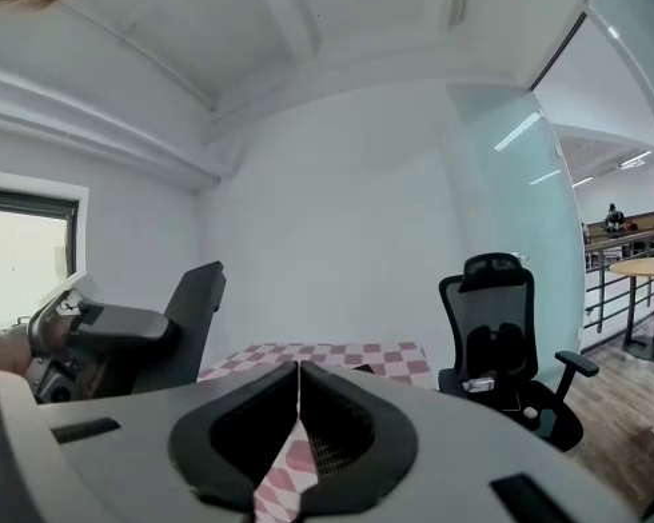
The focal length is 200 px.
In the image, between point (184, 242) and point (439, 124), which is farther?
point (184, 242)

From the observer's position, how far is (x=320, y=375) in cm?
8.9

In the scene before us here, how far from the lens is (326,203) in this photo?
1447 millimetres

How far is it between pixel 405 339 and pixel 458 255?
0.672 meters

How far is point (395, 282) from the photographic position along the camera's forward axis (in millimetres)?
1356

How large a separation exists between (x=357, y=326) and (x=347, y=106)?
5.588 ft

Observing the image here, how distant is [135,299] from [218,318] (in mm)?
769

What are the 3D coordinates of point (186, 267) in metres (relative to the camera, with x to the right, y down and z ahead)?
(-1.235, 0.053, 1.519)

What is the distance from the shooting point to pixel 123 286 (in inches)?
37.26

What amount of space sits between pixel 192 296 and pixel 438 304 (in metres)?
1.469

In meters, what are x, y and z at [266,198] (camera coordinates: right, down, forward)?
(-0.487, -0.522, 1.551)

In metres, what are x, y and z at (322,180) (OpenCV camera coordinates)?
(-0.026, -0.603, 1.450)

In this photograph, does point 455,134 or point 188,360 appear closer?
point 188,360

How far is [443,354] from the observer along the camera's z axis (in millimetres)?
1279

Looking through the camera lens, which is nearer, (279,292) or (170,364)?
(170,364)

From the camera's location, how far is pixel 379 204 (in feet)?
4.494

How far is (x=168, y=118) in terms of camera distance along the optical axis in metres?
1.272

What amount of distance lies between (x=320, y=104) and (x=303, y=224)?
1.056m

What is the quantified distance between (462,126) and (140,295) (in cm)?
262.8

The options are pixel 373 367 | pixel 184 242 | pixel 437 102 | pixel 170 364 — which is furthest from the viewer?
pixel 184 242

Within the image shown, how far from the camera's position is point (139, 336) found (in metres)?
0.088

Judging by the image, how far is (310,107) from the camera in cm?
147.5

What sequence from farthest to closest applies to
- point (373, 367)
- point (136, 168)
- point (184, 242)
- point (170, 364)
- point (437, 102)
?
point (184, 242)
point (437, 102)
point (136, 168)
point (373, 367)
point (170, 364)
